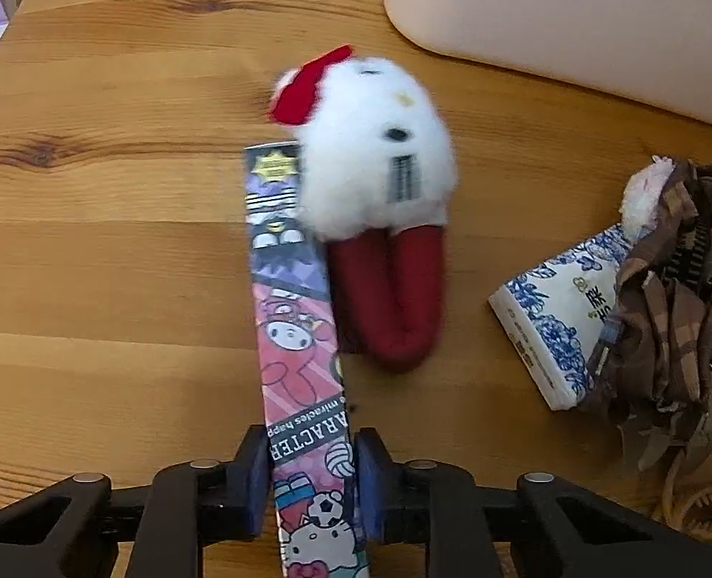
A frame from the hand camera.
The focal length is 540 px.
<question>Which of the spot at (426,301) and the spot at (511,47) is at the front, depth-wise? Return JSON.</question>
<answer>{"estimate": "spot at (426,301)"}</answer>
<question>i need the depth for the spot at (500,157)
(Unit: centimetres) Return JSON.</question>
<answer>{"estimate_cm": 22.9}</answer>
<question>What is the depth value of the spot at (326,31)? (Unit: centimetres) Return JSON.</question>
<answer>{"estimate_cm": 25.6}</answer>
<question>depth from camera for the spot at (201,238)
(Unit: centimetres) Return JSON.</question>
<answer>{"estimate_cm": 20.2}</answer>
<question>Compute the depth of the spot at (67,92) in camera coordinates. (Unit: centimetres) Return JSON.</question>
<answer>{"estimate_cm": 23.3}</answer>
